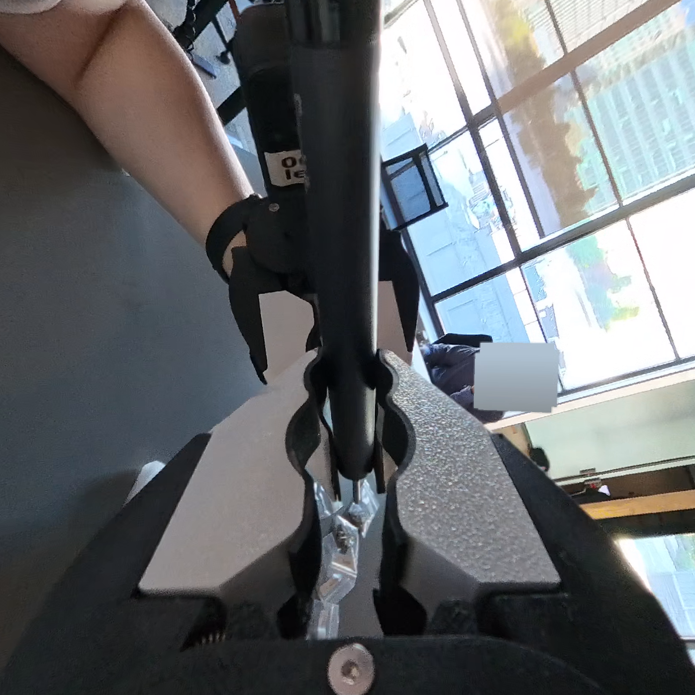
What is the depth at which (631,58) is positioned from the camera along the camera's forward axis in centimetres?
305.9

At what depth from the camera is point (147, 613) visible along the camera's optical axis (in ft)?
0.187

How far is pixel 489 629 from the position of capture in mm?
58

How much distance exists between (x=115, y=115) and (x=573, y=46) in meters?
4.016

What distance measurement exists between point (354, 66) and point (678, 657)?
0.104m

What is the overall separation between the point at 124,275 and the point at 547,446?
12.392 feet

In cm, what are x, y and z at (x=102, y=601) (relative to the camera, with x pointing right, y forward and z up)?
(-3.7, 5.9, -3.9)

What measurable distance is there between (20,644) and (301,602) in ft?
1.083

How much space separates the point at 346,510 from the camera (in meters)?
0.441

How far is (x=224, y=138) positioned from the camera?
34.9cm

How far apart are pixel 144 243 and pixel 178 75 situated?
128 millimetres

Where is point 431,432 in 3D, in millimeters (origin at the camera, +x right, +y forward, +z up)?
(20, 93, -21)

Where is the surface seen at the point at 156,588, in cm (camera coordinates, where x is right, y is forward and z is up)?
(-3.0, 6.0, -3.8)

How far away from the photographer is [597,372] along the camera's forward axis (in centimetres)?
321.6

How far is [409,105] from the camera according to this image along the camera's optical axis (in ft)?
12.827

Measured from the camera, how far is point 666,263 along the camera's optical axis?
2969mm

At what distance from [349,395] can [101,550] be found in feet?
0.256

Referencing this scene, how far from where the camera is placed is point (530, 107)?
11.155ft
